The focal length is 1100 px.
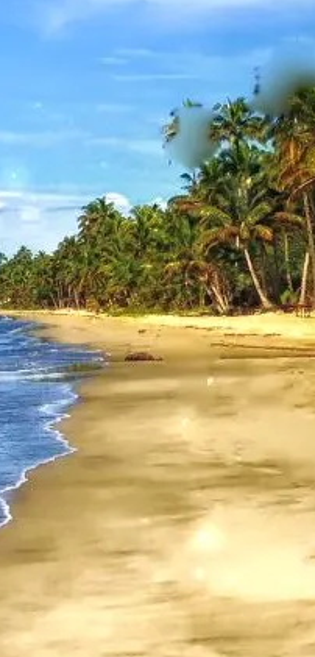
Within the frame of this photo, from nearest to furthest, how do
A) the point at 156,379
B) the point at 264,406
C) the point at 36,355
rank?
the point at 264,406 < the point at 156,379 < the point at 36,355

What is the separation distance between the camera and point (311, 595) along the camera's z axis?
819cm

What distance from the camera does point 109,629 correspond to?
24.7ft

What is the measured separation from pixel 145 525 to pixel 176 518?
0.36 metres

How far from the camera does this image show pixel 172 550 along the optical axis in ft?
32.7

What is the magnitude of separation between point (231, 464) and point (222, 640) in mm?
7951

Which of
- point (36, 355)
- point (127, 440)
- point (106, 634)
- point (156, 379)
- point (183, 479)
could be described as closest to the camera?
point (106, 634)

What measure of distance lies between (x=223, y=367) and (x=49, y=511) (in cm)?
2500

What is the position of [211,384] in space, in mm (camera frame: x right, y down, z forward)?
(1461, 1516, 30155)

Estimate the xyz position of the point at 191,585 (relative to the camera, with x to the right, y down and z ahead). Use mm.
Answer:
(255, 1965, 8606)

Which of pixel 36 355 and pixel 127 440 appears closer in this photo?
pixel 127 440

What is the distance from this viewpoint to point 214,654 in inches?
273

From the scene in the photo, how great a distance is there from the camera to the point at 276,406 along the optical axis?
2290 cm

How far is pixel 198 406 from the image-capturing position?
24043 millimetres

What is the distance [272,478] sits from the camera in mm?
13754

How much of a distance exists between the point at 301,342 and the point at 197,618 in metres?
42.7

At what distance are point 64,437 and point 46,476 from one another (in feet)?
15.1

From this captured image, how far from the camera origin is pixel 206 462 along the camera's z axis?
15.4 meters

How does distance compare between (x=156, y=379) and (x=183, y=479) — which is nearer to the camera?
(x=183, y=479)

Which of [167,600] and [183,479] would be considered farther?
[183,479]

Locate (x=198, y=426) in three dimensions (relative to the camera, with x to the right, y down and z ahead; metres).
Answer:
(0.75, 1.77, 20.11)

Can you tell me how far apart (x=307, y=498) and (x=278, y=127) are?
185ft

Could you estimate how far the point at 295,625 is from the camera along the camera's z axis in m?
7.46
